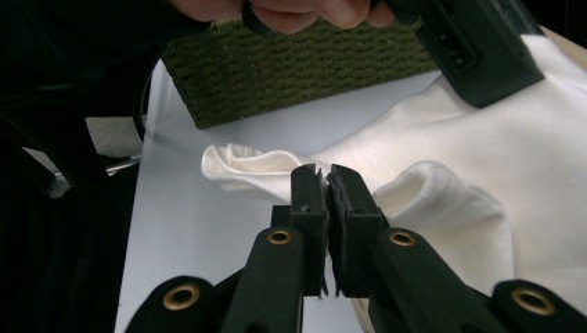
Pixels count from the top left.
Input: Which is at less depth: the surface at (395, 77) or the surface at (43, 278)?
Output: the surface at (43, 278)
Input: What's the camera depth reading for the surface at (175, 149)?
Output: 361 mm
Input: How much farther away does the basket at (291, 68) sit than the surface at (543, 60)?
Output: 253 mm
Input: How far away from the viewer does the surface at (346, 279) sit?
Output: 76 mm
